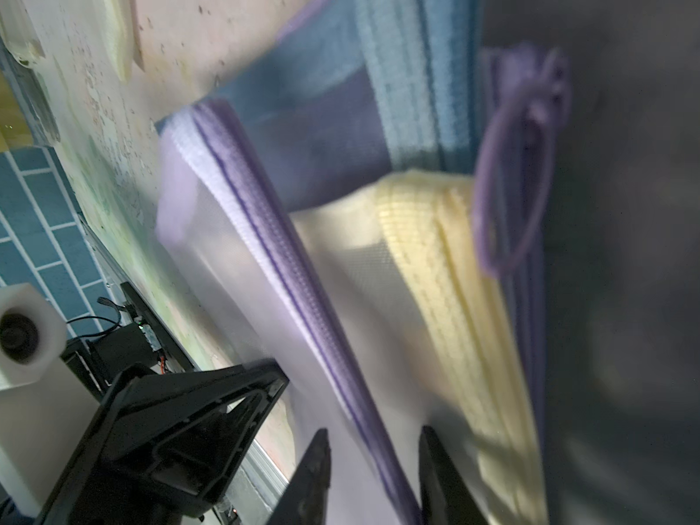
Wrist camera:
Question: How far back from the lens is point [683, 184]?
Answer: Its depth is about 42 mm.

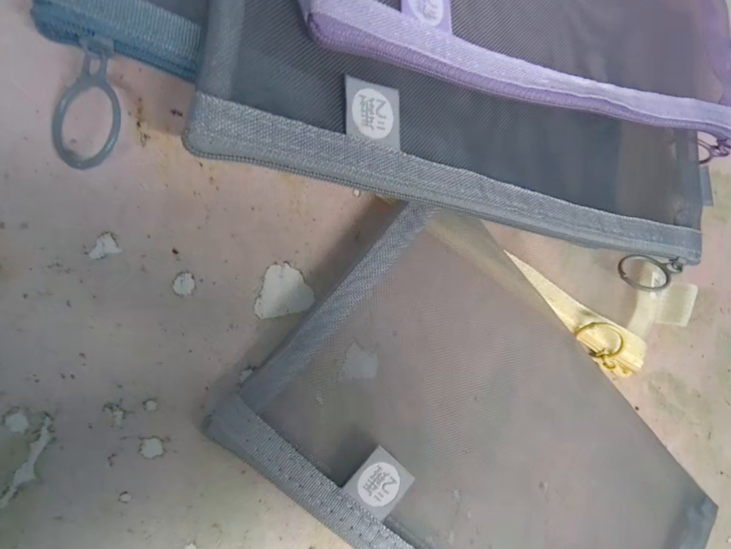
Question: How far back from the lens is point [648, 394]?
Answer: Its depth is about 244 mm.

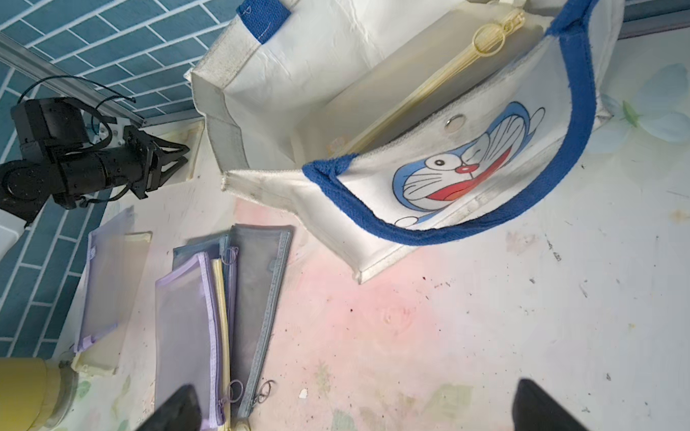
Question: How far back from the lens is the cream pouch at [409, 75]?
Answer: Its depth is about 328 mm.

